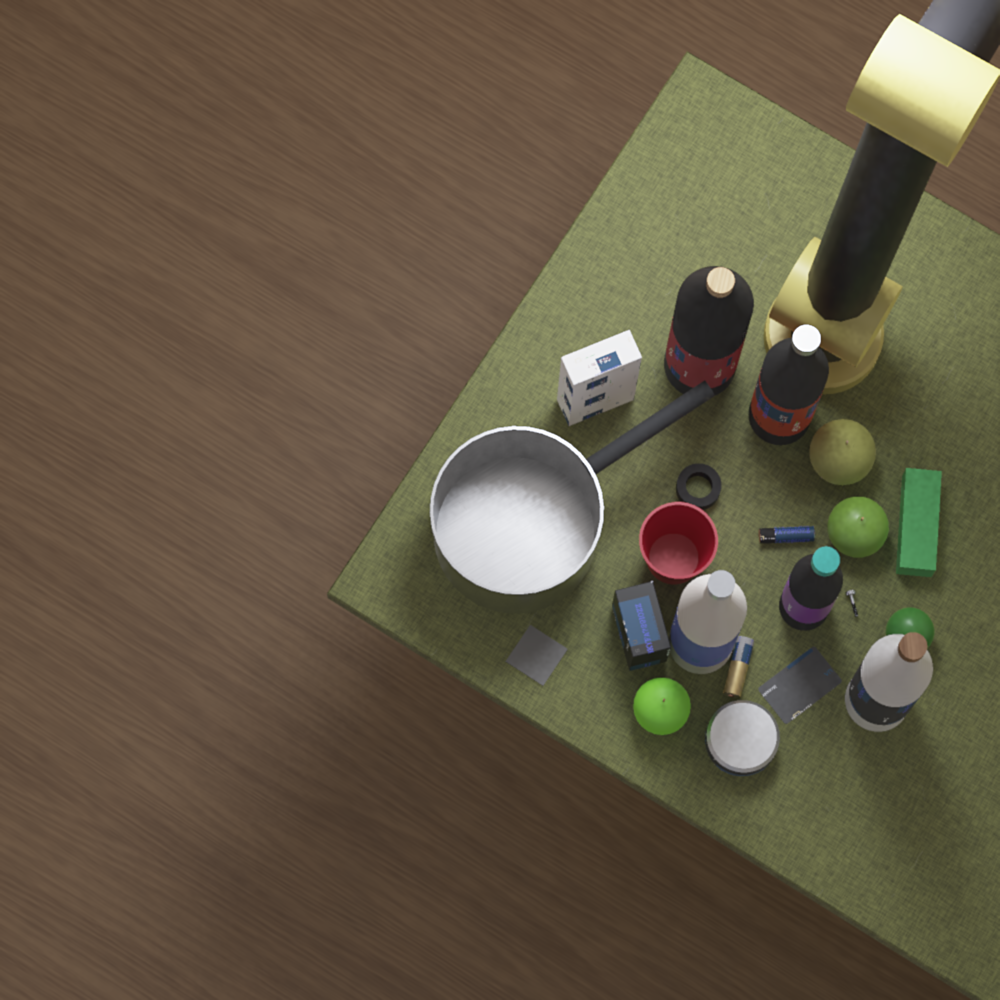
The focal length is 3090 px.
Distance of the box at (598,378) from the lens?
3.57 m
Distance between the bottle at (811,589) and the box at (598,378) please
0.35 m
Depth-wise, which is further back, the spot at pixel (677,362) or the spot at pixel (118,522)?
the spot at pixel (118,522)
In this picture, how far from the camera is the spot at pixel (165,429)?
4.36 m
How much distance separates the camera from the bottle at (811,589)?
3.50 m
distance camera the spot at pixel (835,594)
3.52 m
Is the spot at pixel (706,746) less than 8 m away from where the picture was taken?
yes
